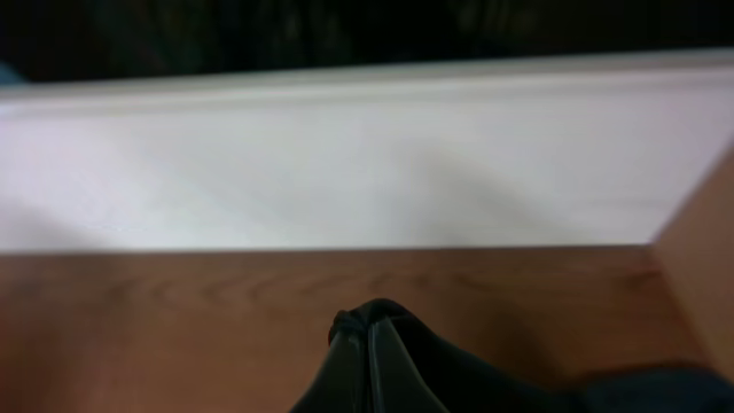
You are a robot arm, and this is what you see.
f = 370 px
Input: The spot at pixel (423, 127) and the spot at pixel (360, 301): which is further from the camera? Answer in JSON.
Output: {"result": "spot at pixel (360, 301)"}
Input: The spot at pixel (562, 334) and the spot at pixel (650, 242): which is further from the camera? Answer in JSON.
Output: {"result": "spot at pixel (650, 242)"}
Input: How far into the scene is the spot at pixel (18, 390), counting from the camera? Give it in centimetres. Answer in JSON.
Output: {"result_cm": 64.0}
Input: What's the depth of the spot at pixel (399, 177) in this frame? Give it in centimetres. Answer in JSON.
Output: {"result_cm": 64.4}
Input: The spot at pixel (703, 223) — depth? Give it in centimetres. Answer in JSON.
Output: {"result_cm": 61.4}
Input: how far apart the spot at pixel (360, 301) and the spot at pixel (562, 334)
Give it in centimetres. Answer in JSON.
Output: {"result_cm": 35.8}
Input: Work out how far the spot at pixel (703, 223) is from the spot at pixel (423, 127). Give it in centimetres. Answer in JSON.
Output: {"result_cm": 49.9}
